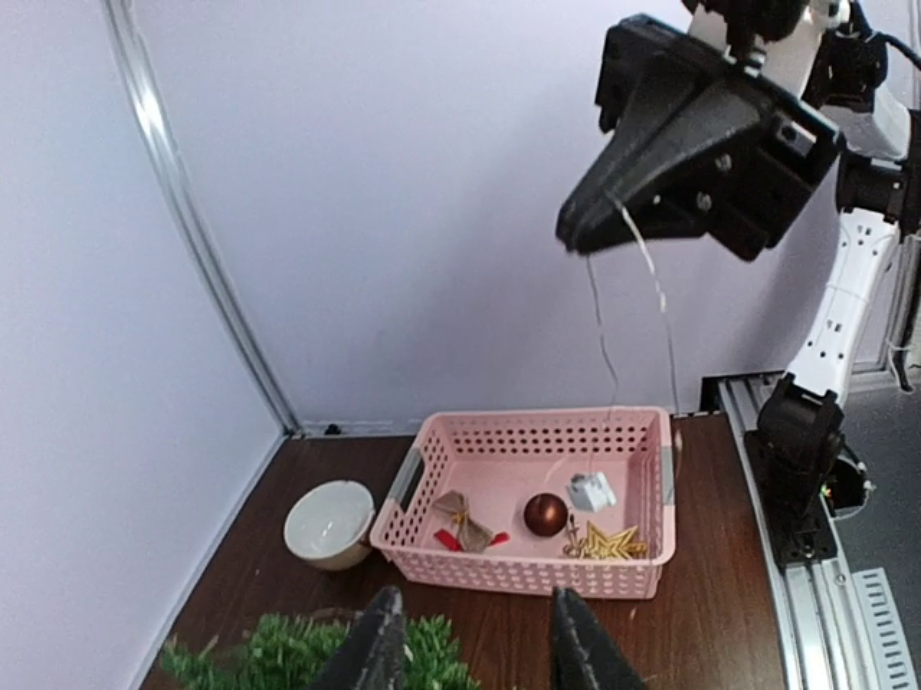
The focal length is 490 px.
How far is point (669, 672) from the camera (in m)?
0.345
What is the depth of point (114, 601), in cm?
44.8
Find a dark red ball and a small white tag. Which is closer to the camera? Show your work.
Dark red ball: at (544, 511), depth ≈ 49.0 cm
Small white tag: at (590, 489), depth ≈ 54.9 cm
Comparison: 49.0 < 54.9
Closer: dark red ball
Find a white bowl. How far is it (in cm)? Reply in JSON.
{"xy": [327, 523], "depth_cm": 56.5}
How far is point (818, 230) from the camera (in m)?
0.493
